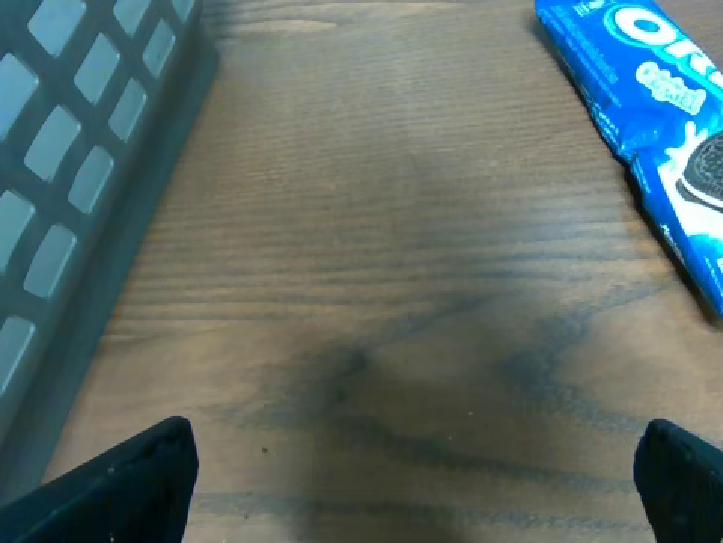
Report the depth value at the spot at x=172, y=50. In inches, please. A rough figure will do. 9
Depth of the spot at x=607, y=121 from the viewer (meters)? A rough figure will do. 0.21
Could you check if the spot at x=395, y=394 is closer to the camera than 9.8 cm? No.
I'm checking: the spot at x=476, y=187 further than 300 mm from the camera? No.
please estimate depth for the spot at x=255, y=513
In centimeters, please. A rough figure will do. 19
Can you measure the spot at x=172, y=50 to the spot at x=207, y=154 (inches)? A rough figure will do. 2
